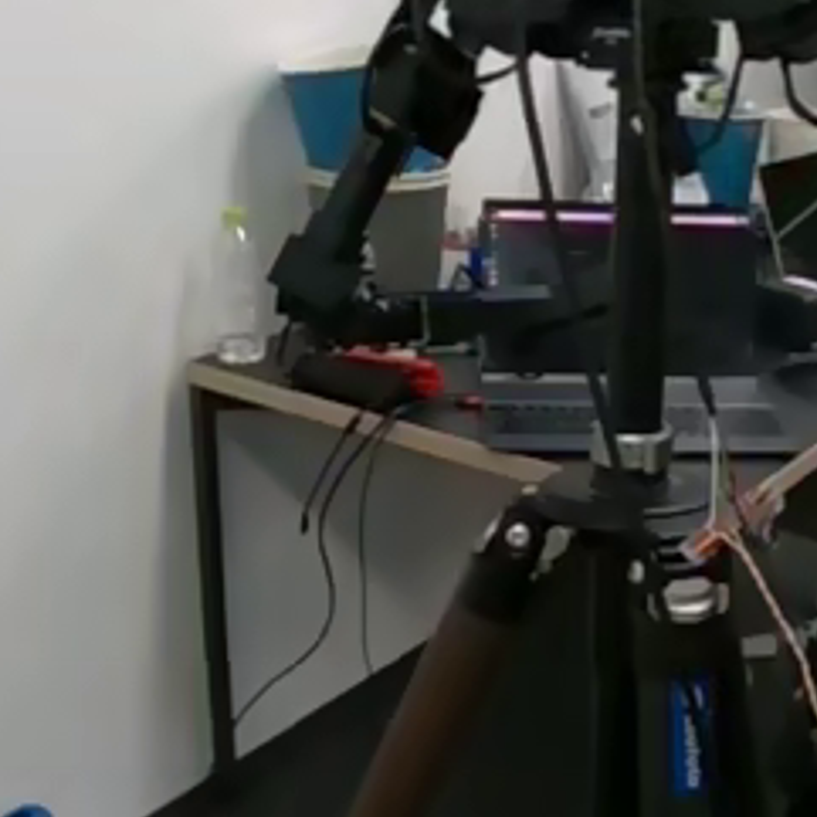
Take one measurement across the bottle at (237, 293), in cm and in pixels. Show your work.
Physical size: about 20.8 cm
Endpoints: (237, 208), (237, 364)
Apparent size = 364 - 208 = 156 px
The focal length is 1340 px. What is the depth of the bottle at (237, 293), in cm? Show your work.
Depth = focal length * physical size / apparent size = 1340 * 20.8 / 156 = 178.7 cm
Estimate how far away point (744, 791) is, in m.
0.751
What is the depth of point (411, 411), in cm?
161.4
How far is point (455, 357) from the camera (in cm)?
173.9
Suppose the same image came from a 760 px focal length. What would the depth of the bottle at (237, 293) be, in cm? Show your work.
Depth = focal length * physical size / apparent size = 760 * 20.8 / 156 = 101.3 cm
